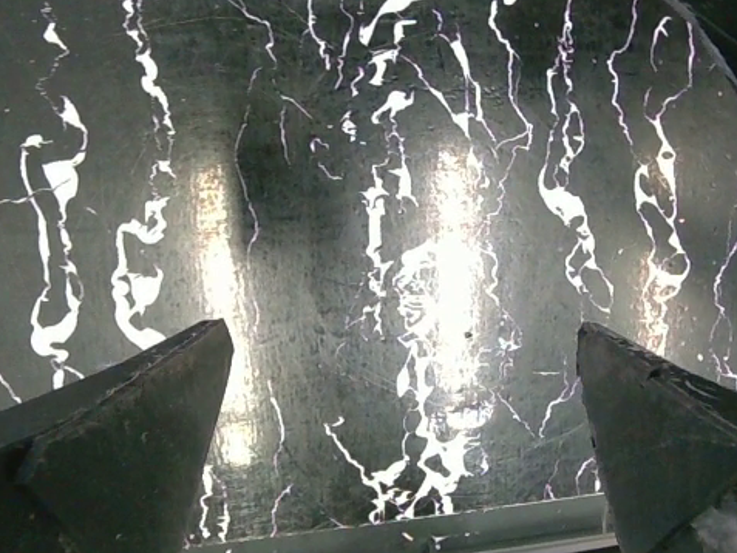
Comparing how far the point at (665, 496) and the point at (506, 340) are from the camera, the nearer is the point at (665, 496).
The estimated depth of the table at (297, 115) from the camera is 28.8 cm.
The point at (195, 201) appears at a camera distance of 29.2 cm.
Of the point at (629, 170) and the point at (102, 34), the camera is closer to the point at (102, 34).
The point at (583, 128) has a depth from the camera of 30.6 cm.
